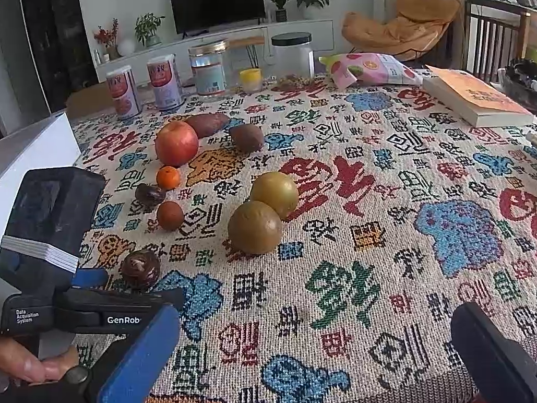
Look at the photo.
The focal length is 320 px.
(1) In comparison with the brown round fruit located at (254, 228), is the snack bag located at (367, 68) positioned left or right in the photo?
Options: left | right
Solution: right
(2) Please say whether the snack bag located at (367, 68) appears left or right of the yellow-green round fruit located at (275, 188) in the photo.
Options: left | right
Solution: right
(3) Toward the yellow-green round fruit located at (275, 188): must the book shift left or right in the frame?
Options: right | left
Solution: left
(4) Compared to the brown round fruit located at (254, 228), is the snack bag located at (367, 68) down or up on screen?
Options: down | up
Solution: up
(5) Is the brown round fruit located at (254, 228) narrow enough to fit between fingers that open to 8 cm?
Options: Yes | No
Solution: Yes
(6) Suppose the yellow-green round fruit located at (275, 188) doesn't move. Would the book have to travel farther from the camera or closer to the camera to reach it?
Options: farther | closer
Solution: closer
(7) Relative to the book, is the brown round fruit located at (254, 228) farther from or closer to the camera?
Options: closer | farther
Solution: closer
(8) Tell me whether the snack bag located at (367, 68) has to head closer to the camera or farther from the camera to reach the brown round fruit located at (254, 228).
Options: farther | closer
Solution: closer
